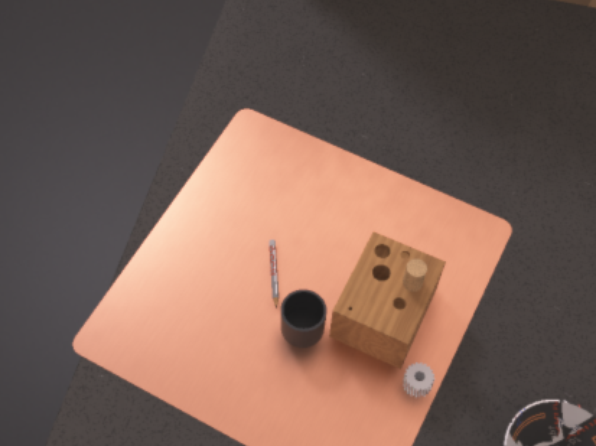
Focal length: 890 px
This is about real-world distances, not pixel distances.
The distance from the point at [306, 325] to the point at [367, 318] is 9.7 cm.
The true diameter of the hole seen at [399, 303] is 1.5 cm.
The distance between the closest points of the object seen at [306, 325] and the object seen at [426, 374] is 10.5 cm.
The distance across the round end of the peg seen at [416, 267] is 2.3 cm.
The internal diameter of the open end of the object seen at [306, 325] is 4.7 cm.
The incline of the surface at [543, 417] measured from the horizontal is 56°.
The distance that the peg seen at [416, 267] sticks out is 3.6 cm.
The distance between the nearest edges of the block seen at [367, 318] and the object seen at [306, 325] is 0.7 cm.
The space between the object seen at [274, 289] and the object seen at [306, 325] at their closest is 1.3 cm.
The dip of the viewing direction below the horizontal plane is 59°.
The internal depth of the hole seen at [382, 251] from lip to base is 1.0 cm.
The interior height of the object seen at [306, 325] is 4.6 cm.
